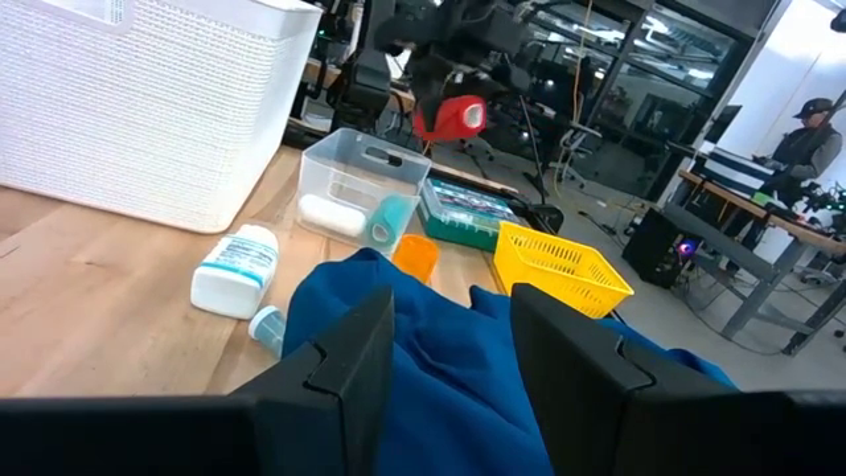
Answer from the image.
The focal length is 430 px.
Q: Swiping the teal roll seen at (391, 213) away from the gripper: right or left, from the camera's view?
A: left
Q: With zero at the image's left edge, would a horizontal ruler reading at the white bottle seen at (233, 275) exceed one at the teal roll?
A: no
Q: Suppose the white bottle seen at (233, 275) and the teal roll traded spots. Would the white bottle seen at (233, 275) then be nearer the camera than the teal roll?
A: no
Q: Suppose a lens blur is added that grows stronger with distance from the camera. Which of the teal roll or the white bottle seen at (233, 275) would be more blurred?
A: the teal roll
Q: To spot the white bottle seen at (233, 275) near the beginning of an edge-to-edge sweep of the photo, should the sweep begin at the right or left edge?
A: left
